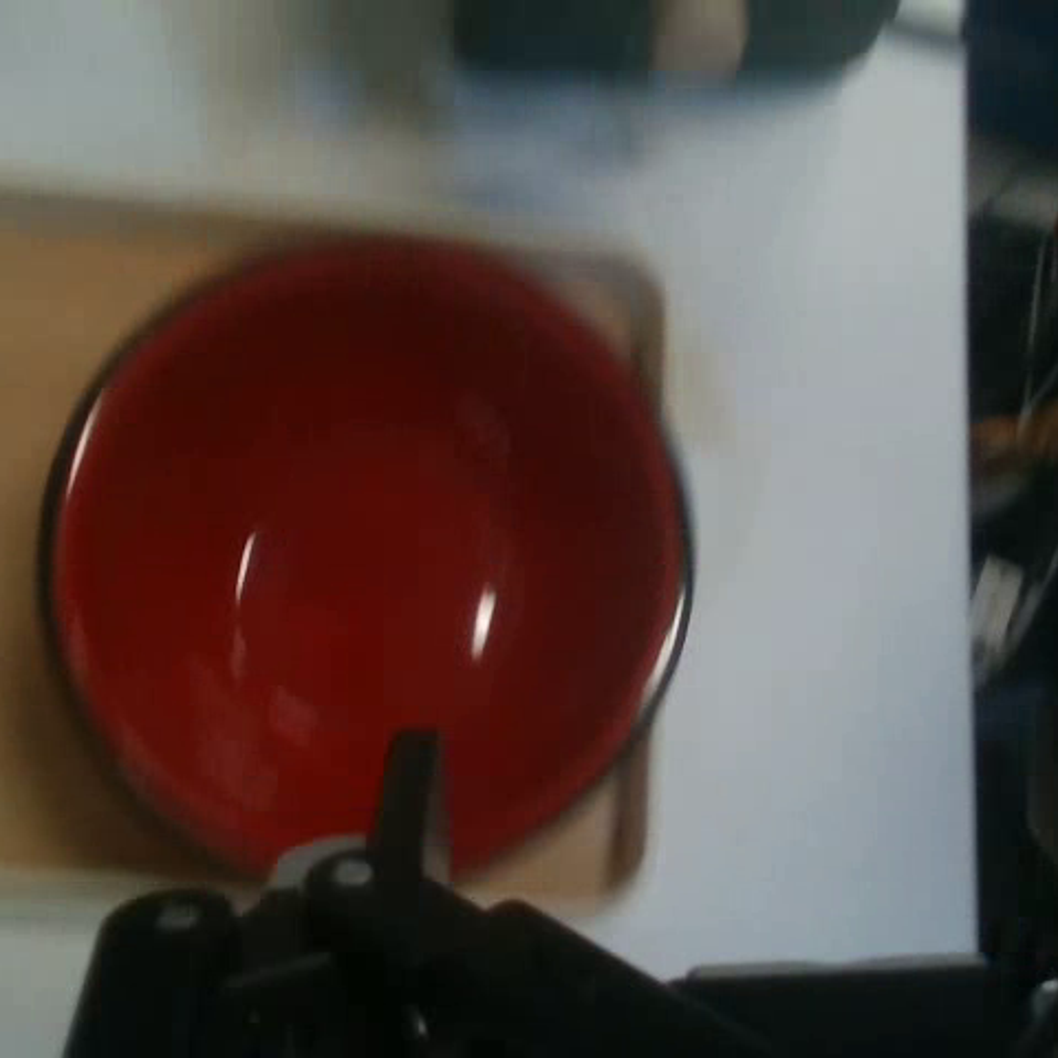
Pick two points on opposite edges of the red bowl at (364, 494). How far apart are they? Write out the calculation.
Actual size ≈ 16.0 cm
Edge pixels: (42, 559), (686, 552)
Size in pixels = sqrt((686 - 42)^2 + (559 - 552)^2) = 644 px
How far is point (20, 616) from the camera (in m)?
0.37
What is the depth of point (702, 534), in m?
0.40
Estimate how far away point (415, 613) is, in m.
0.37
